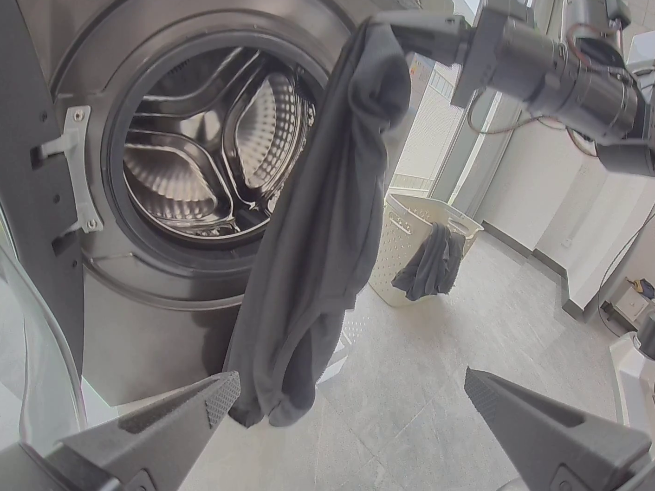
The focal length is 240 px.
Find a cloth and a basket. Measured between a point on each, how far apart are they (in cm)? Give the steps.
Cloth: at (432, 272), depth ≈ 69.6 cm
Basket: at (407, 215), depth ≈ 73.6 cm
Gap in the image plane ≈ 18.7 cm
Depth gap = 73.6 - 69.6 = 4.0 cm
Distance = √(gap in the image plane² + depth gap²) = √(18.7² + 4.0²) = 19.1 cm
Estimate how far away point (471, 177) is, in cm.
183.0
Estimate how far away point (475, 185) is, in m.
1.853
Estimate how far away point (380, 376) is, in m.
0.613
